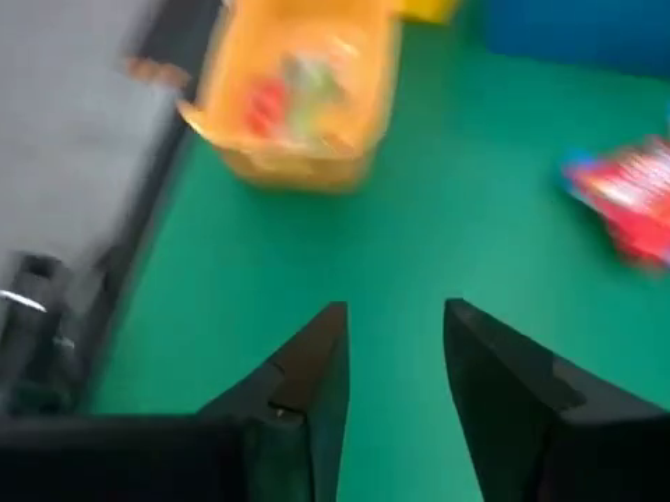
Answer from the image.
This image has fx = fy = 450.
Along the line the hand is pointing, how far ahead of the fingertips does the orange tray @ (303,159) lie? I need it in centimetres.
The approach depth from the fingertips to the orange tray @ (303,159) is about 15.3 centimetres.

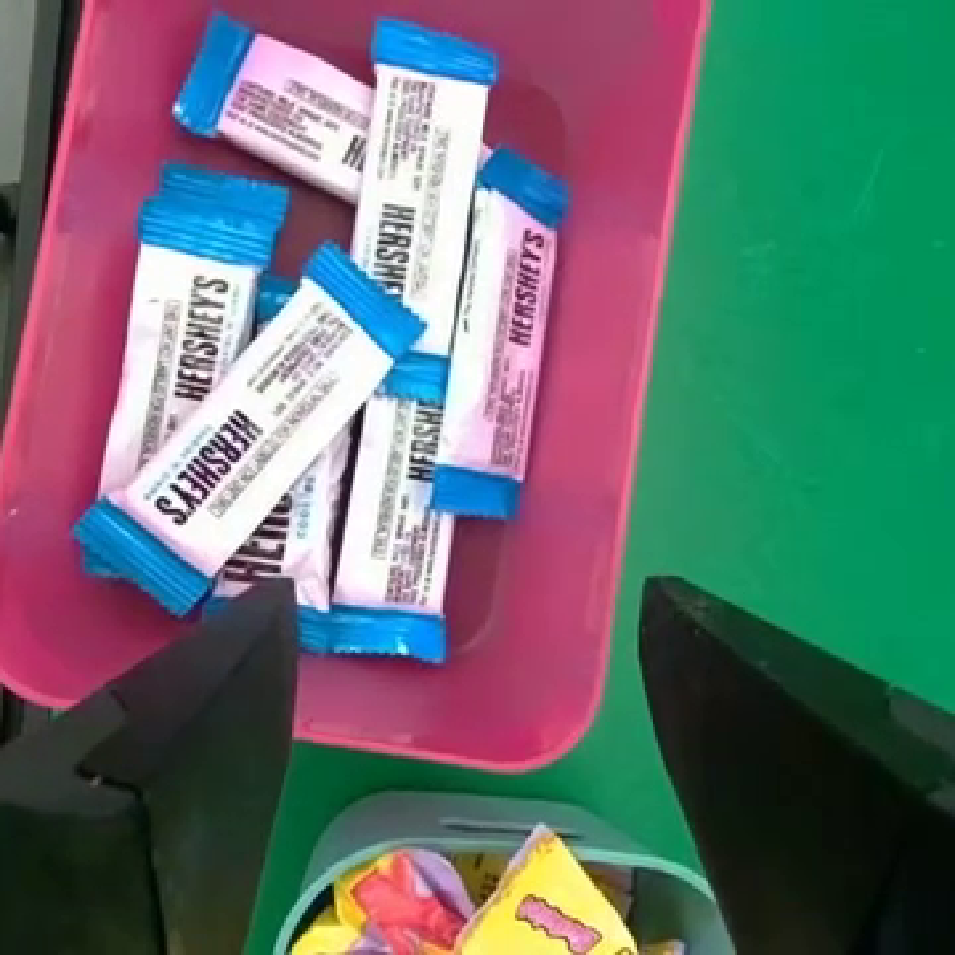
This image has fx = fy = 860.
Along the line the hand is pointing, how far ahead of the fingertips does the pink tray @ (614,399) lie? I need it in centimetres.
The approach depth from the fingertips to the pink tray @ (614,399) is about 9.0 centimetres.

